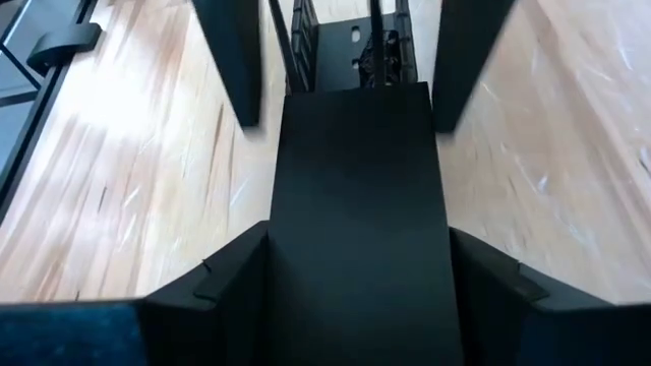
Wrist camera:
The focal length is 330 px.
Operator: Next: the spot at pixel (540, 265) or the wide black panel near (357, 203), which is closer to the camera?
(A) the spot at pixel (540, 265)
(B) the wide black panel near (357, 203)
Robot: B
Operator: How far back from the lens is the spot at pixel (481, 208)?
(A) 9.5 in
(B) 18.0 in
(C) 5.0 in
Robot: C
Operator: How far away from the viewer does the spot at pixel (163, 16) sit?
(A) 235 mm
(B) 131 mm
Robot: A
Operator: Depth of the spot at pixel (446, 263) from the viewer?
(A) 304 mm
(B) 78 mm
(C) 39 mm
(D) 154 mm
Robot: B
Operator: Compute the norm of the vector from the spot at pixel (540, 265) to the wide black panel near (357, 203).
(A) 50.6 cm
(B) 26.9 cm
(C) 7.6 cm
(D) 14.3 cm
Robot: C
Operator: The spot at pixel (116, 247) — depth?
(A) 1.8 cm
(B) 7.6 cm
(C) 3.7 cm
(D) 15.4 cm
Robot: D
